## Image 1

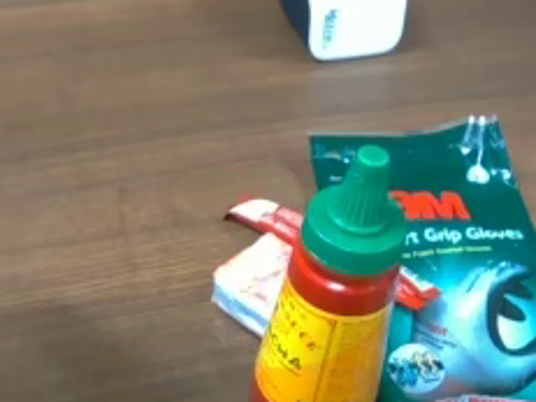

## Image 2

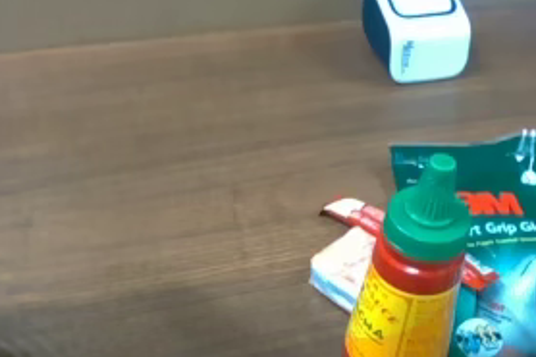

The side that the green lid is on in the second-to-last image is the right.
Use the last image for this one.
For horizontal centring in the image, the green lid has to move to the left.
